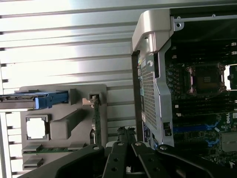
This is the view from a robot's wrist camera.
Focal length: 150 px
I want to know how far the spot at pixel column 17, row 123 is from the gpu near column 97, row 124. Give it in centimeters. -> 22.7
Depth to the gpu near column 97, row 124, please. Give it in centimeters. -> 30.2
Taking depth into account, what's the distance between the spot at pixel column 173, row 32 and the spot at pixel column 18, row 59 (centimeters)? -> 36.9
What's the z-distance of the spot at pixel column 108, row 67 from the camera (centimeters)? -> 36.8
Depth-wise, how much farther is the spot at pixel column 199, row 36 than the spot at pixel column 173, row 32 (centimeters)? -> 11.1
